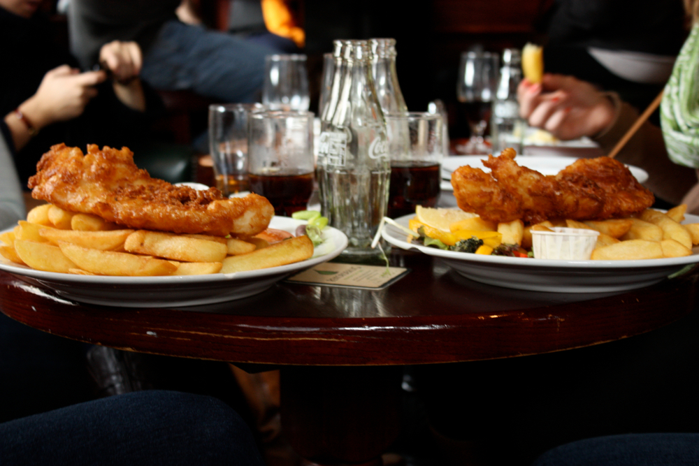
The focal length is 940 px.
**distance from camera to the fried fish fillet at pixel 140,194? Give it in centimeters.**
74.7 centimeters

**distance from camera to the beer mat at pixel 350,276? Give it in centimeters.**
80.5 centimeters

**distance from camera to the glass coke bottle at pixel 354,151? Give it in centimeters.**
87.3 centimeters

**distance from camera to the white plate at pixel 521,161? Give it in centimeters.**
114.2 centimeters

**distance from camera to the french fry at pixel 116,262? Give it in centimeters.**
68.9 centimeters

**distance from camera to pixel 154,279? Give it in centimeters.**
67.8 centimeters

